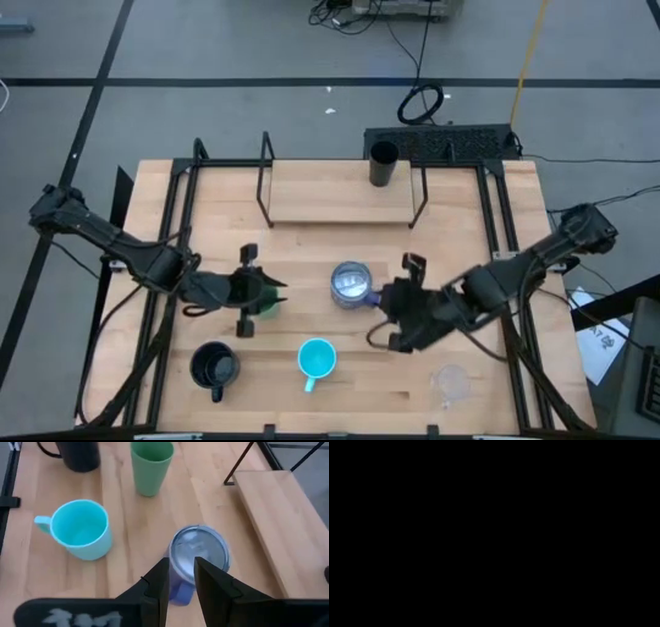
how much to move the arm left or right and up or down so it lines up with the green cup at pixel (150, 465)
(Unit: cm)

4 centimetres to the left / 7 centimetres up

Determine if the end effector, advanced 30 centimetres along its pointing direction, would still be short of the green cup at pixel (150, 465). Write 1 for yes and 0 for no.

0

